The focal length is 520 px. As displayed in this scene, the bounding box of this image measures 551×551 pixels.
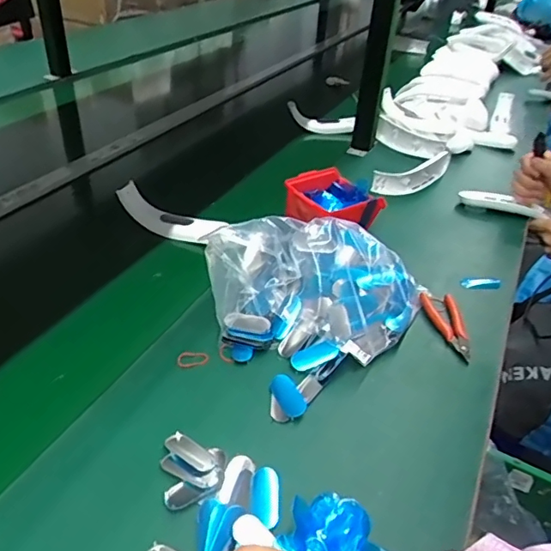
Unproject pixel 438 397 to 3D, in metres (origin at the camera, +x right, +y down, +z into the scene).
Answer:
(0.187, 0.141, 0.596)

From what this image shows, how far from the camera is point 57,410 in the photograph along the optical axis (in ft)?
1.91

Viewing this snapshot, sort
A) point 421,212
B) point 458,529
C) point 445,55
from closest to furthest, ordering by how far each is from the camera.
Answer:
point 458,529 → point 421,212 → point 445,55

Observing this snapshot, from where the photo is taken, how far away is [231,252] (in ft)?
2.20

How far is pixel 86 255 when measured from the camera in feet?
5.92

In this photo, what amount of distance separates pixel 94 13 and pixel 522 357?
2.09 meters

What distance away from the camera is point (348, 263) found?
0.67 m

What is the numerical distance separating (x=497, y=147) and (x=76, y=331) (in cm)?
98.5

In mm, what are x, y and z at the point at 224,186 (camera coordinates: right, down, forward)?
(-171, -298, 1732)

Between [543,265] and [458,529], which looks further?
[543,265]

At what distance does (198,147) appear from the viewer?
5.501 feet

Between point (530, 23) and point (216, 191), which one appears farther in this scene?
point (530, 23)

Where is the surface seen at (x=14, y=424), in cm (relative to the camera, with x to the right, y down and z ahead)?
(-28.0, 16.0, 55.5)

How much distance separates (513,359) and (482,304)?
209 millimetres

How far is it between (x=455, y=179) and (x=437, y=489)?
695 millimetres

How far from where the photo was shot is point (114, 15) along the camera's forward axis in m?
2.13

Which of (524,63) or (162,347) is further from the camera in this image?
(524,63)

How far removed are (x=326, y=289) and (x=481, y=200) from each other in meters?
0.42

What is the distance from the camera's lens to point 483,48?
5.569ft

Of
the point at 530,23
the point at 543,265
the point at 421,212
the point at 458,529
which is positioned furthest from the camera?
the point at 530,23

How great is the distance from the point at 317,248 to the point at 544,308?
649mm

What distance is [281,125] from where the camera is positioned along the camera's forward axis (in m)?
1.38

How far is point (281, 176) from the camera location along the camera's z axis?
1.55m
